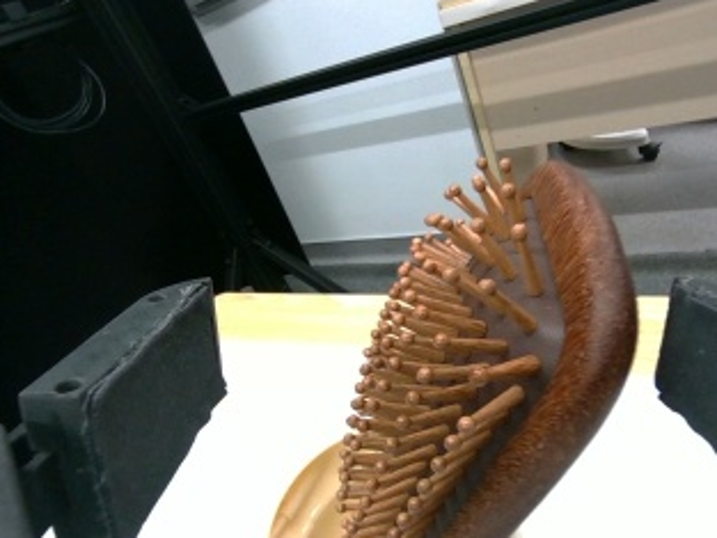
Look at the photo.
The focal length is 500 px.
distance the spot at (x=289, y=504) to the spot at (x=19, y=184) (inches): 51.7
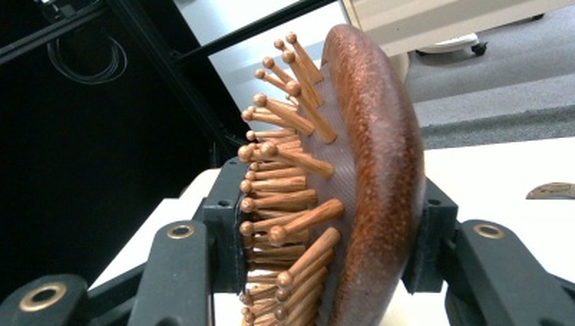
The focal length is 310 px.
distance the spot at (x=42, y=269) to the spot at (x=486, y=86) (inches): 74.6
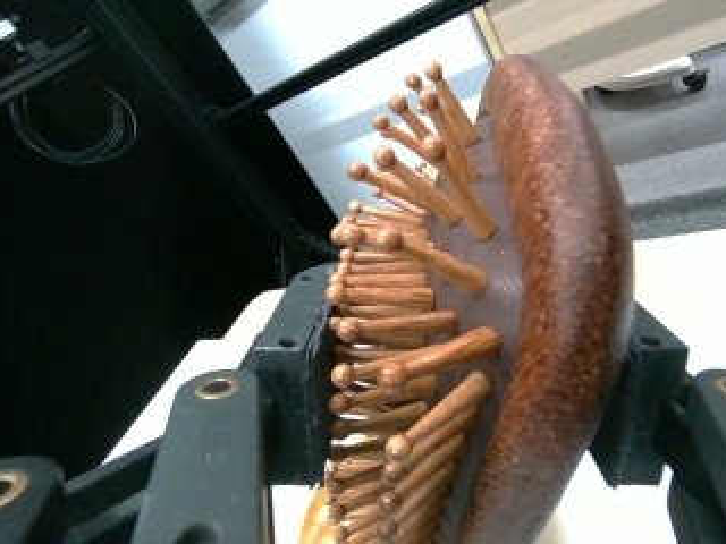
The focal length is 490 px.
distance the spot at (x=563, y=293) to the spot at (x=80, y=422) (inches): 56.8
